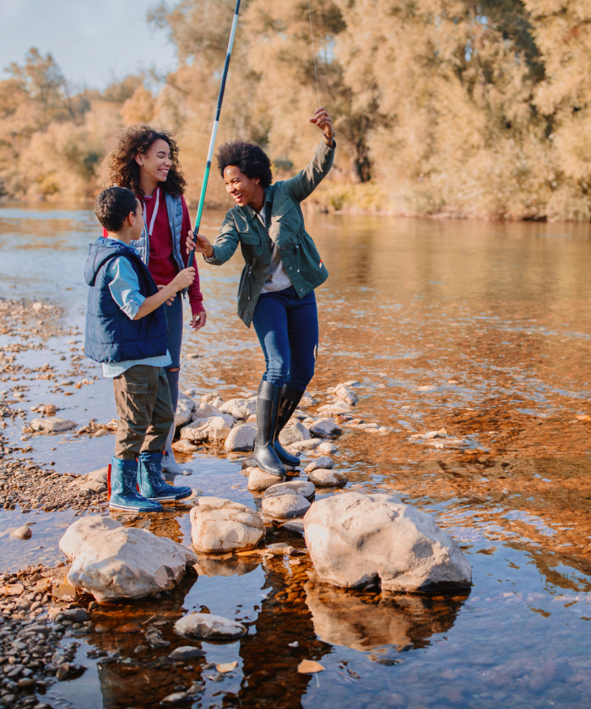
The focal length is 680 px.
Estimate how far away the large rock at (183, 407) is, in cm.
500.8
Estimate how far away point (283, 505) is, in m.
3.605
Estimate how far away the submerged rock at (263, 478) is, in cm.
400.4
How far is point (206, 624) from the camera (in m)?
2.512
